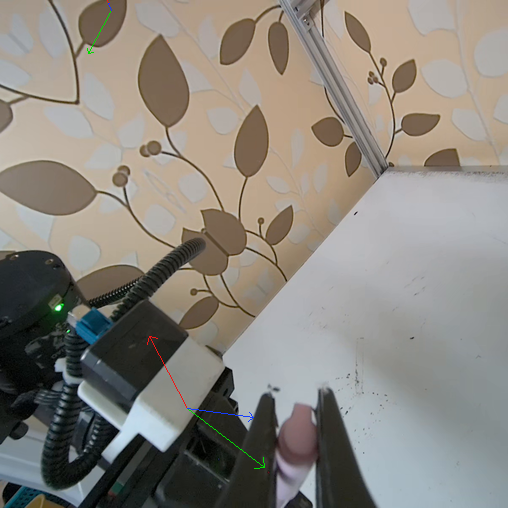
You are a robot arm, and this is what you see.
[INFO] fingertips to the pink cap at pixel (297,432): 1.7 centimeters
